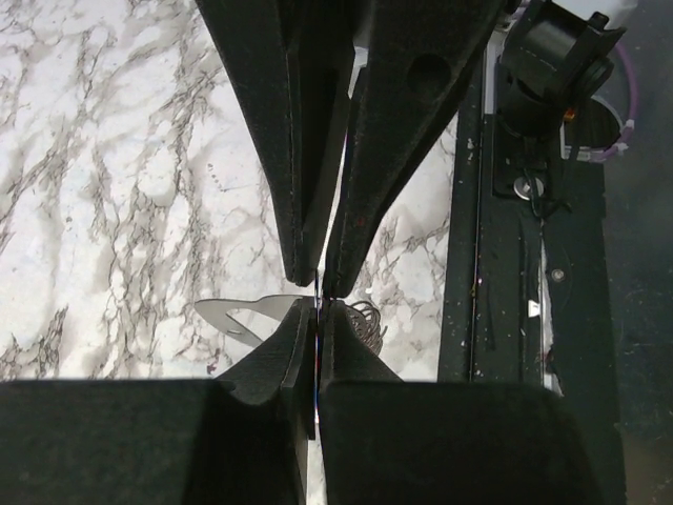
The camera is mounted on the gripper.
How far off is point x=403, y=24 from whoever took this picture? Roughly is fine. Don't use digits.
seven centimetres
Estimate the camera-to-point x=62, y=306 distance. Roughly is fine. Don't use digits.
forty-two centimetres
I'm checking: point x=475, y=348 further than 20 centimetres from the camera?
yes
